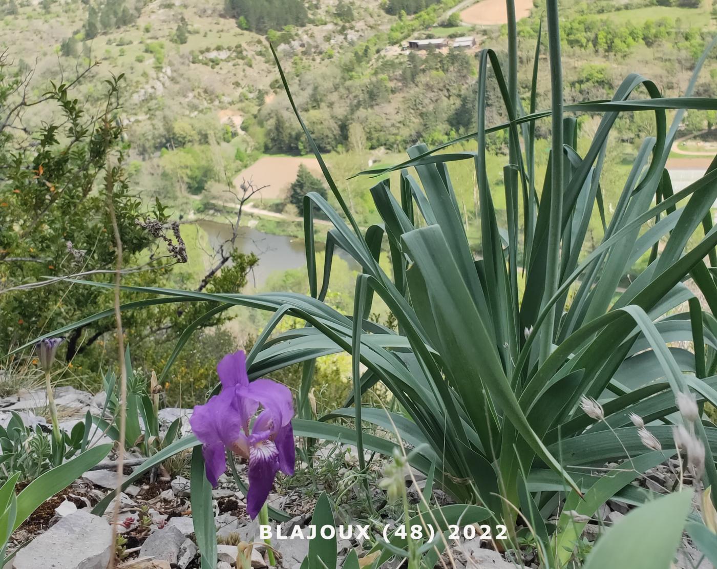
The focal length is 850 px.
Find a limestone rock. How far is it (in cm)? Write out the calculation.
Pixel: (69, 545)
Endpoints: (12, 561), (111, 533)
Span in the image = √((111 − 12)² + (561 − 533)²) = 103 px
True span ≈ 6.9 cm
Distance = focal length × true span ÷ span in the image = 850 × 6.9 ÷ 103 = 56.9 cm
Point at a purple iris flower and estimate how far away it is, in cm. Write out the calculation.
Pixel: (245, 435)
Endpoints: (231, 355), (258, 512)
Span in the image = √((258 − 231)² + (512 − 355)²) = 159 px
True span ≈ 10.1 cm
Distance = focal length × true span ÷ span in the image = 850 × 10.1 ÷ 159 = 54.0 cm
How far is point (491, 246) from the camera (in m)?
0.59
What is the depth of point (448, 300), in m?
0.53
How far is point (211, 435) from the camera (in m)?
0.53
